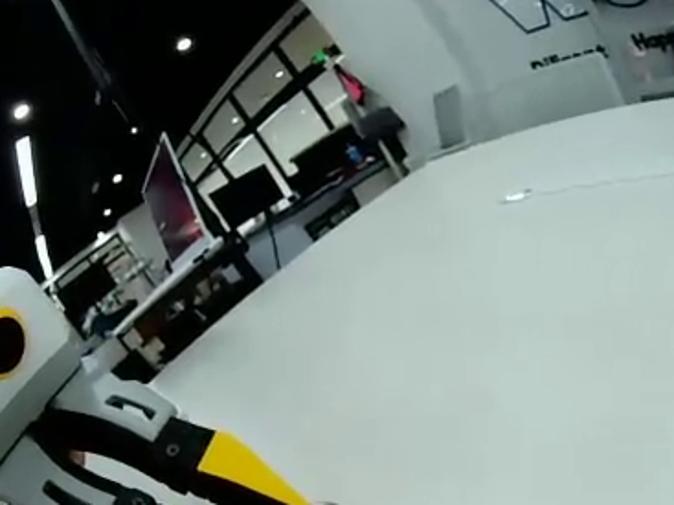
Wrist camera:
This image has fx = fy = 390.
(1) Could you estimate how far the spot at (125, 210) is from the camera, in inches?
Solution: 174.7 in
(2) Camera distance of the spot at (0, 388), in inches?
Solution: 3.8 in
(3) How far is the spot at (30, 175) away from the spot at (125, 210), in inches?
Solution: 79.8 in
